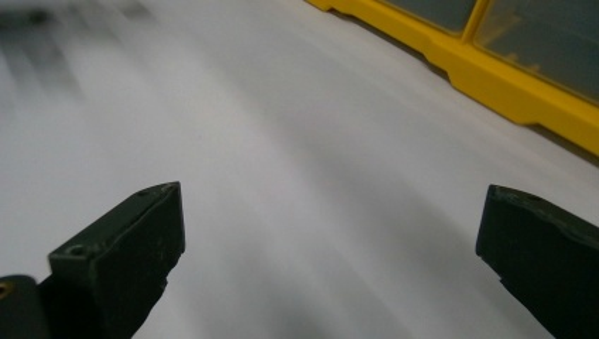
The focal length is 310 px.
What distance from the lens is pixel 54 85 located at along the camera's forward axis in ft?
0.759

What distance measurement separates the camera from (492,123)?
0.197m

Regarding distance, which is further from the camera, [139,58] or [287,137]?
[139,58]

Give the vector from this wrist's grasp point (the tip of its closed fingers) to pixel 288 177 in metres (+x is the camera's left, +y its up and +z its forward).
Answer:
(0.015, 0.002, 0.063)

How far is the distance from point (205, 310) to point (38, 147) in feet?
0.517

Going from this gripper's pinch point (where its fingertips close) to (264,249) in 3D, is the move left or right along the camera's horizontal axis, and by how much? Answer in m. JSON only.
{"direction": "left", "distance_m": 0.025}

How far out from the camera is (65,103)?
219 millimetres

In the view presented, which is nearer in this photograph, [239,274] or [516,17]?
[239,274]

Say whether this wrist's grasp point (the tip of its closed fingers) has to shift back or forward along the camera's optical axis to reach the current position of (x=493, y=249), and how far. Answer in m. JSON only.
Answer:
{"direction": "back", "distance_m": 0.029}

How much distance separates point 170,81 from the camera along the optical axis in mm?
231

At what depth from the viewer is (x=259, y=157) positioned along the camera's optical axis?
0.604 feet

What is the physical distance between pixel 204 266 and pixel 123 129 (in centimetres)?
11.6

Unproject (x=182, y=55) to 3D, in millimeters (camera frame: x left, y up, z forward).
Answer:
(95, 93, 251)

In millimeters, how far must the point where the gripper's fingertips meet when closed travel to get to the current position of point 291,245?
51

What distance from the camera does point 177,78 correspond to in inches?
9.16

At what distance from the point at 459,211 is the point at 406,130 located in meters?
0.060

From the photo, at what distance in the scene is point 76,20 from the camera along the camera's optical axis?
0.290 metres

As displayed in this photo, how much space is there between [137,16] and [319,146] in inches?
9.37

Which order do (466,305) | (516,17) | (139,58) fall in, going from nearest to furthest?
(466,305) → (516,17) → (139,58)

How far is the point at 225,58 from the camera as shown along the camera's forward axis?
0.810ft

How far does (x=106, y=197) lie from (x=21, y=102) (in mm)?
124

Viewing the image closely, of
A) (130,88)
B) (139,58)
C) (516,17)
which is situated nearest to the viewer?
(516,17)

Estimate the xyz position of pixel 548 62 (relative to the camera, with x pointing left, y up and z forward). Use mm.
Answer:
(-147, 63, 179)

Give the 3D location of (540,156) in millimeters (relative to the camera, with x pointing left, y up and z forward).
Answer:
(-143, 8, 181)

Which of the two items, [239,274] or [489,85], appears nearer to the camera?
[239,274]

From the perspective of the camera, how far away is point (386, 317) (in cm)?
13.0

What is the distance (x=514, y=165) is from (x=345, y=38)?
0.529ft
